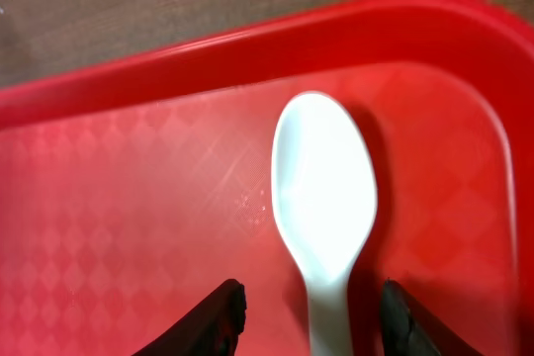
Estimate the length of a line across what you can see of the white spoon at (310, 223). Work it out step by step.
Physical size ≈ 3.1 cm
Opposite edges: (277, 225), (373, 222)
Size in pixels = √((373 - 277)² + (225 - 222)²) = 96 px
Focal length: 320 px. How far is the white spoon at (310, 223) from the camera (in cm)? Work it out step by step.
Distance = focal length × physical size / size in pixels = 320 × 3.1 / 96 = 10.3 cm
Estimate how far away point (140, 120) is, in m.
0.138
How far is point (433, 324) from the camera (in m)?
0.066
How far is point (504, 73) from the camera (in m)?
0.083
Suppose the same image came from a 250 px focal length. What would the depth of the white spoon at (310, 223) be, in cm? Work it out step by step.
Distance = focal length × physical size / size in pixels = 250 × 3.1 / 96 = 8.1 cm
